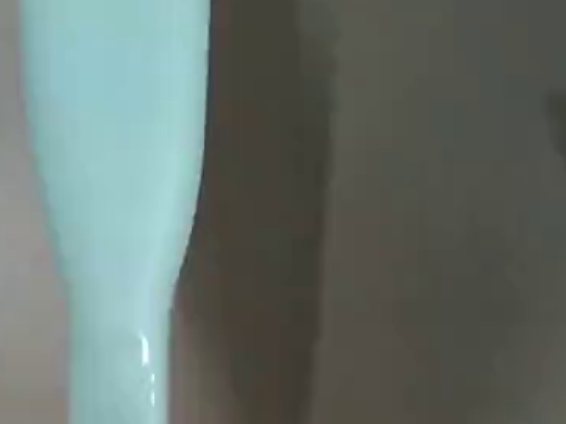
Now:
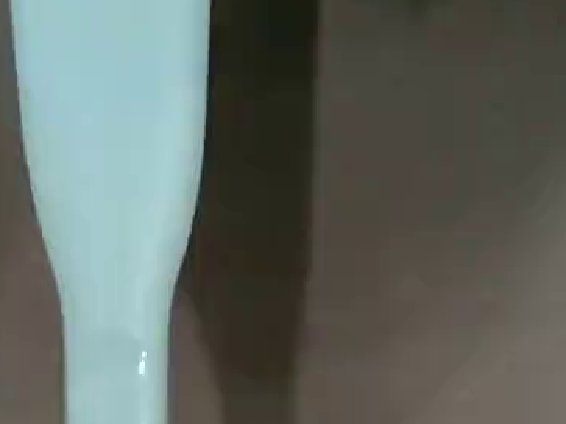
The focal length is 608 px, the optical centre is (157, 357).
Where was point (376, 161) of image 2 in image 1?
out of view
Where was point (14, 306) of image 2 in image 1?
[330, 408]
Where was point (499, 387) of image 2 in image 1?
out of view
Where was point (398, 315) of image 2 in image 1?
out of view
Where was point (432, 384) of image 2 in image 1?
out of view
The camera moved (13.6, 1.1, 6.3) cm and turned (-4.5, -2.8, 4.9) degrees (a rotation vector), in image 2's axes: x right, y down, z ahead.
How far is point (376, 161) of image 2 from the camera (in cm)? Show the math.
Same point in image 1: out of view, so can't triangulate
Depth by eye ≈ 16.9 cm
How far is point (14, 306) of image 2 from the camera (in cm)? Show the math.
Same point in image 1: (330, 408)
Lens distortion: small
Corrected for the turn = (330, 408) rotated by (4.5, 2.8, -4.9) degrees = (364, 344)
Shift in x = 364 − 14 = 350 px
Pixels from centre = 364 − 157 = 207 px
Depth = (focal length × move right − pixels from centre × move ahead) ÷ shift = (608 × 13.6 − 207 × 6.3) ÷ 350 = (8268.8 − 1304.1) ÷ 350 = 6964.7 ÷ 350 = 19.9 cm
